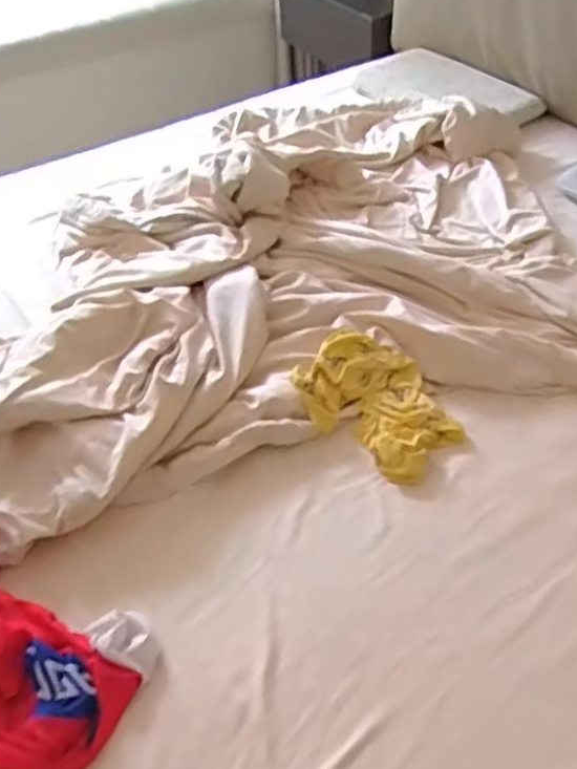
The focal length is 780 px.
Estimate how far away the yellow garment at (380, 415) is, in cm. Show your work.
Endpoints: (319, 348), (428, 461)
Physical size ≈ 24.2 cm
Size in the image = √((428 − 319)² + (461 − 348)²) = 157 px
Depth = focal length × physical size / size in the image = 780 × 24.2 / 157 = 120.2 cm
